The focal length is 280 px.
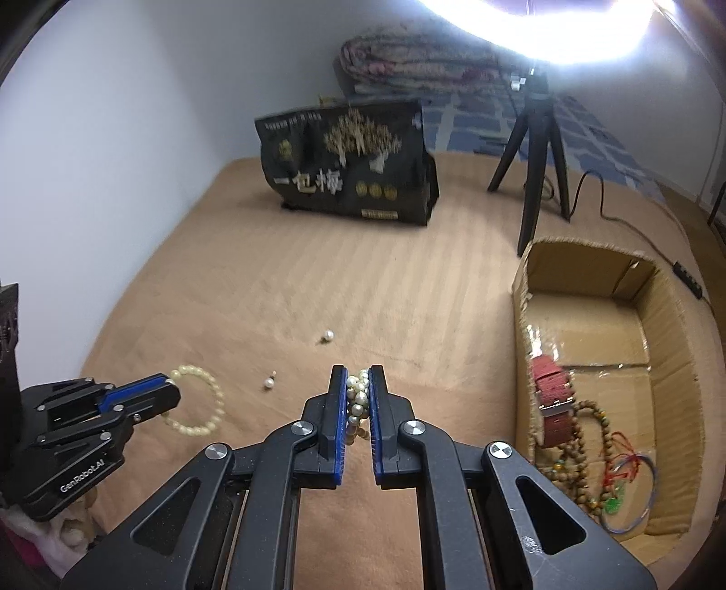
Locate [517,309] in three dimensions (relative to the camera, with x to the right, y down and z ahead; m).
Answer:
(0.131, 0.006, 0.201)

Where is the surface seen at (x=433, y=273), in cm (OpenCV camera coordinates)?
(7.7, -2.8, 27.5)

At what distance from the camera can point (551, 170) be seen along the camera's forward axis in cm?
35.4

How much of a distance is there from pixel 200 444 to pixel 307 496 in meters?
0.120

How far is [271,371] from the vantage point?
245 mm

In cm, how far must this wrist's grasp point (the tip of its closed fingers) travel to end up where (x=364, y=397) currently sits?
2.1

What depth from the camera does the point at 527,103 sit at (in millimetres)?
187

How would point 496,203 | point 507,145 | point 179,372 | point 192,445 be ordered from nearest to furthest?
point 179,372 < point 192,445 < point 507,145 < point 496,203

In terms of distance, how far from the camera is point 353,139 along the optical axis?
27.7 cm

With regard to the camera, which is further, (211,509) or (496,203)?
(496,203)

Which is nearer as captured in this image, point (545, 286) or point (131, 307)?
point (545, 286)

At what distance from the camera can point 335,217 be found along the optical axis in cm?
36.4

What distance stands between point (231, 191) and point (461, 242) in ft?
1.470

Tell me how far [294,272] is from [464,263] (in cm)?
18.9

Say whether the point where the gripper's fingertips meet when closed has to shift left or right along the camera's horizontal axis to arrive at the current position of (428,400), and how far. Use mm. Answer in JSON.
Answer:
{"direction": "right", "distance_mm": 54}

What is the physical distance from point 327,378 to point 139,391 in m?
0.151

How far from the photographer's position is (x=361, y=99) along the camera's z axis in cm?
81.9

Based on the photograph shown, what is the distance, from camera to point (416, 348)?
0.756 ft

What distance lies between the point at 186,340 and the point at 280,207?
0.245 m

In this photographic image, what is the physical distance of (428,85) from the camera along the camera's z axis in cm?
75.4

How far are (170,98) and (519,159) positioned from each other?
69.7 cm

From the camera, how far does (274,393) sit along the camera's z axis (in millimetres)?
231

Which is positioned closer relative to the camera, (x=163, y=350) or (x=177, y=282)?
(x=163, y=350)

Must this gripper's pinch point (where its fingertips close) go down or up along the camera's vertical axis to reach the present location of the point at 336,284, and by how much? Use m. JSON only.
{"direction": "up", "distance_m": 0.055}

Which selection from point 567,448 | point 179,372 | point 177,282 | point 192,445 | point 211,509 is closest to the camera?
point 211,509

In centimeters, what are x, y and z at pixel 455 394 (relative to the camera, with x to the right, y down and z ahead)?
(7.7, 7.2, 20.0)

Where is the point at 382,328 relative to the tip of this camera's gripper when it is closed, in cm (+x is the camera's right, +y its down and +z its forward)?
(2.2, -1.2, 12.0)
